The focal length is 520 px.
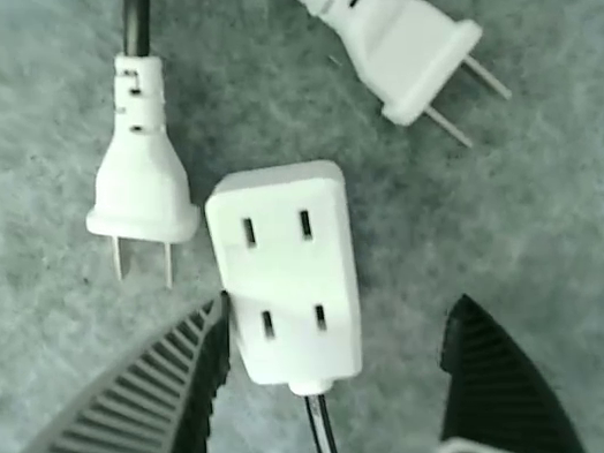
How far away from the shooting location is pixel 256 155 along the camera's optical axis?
0.122 metres

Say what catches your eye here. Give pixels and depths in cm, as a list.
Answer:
- white double outlet socket [285,270]: 11.5 cm

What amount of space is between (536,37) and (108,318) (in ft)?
0.402

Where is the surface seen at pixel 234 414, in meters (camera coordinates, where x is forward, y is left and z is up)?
(0.146, 0.019, -0.053)

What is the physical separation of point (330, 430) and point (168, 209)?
0.069 meters

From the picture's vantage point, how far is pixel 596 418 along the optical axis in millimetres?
152

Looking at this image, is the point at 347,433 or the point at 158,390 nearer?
the point at 158,390

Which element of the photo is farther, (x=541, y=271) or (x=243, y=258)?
(x=541, y=271)

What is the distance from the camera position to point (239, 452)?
15.0cm

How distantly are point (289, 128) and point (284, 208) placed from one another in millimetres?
22

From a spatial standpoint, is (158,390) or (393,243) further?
(393,243)

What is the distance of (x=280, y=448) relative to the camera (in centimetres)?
15.0

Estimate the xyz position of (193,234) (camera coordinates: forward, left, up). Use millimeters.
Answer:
(119, 25, -2)

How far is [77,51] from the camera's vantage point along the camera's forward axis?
113mm

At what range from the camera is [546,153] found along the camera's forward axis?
0.126 meters

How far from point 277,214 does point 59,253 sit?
0.191ft

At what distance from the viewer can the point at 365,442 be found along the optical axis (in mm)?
151

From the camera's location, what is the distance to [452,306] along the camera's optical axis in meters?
0.138
